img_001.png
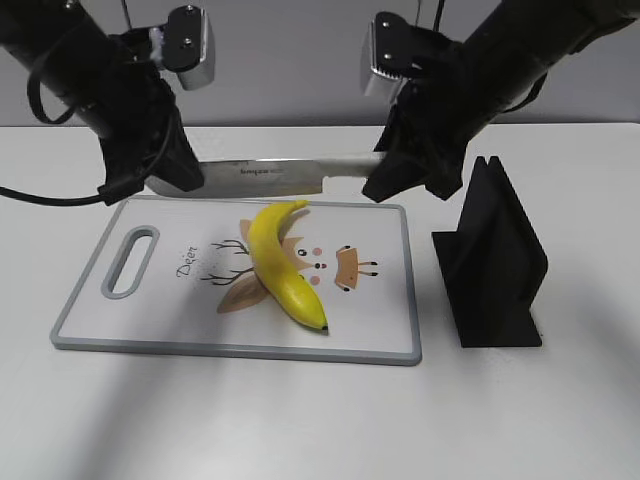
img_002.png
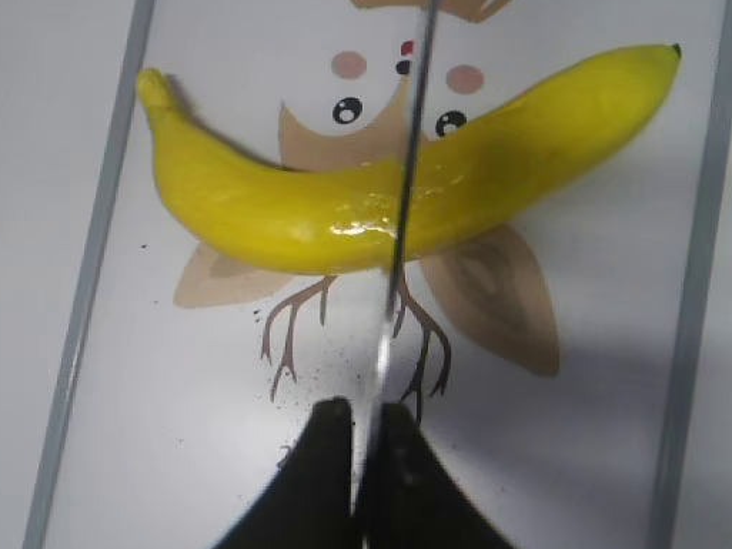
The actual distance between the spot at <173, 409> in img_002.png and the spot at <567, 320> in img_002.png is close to 14.8 cm.
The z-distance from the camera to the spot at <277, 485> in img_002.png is 8.9 cm.
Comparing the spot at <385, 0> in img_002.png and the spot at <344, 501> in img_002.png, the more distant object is the spot at <385, 0> in img_002.png.
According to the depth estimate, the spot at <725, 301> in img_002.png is 24.7 cm from the camera.
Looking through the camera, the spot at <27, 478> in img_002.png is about 27.1 cm away.
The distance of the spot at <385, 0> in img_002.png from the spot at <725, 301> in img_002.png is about 16.2 cm.
